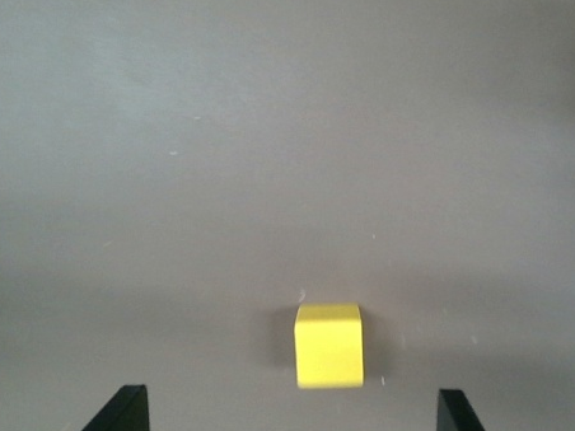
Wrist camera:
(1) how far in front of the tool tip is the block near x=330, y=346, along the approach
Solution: about 200 millimeters
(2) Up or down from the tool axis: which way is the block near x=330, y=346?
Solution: down
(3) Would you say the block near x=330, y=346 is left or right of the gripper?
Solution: right
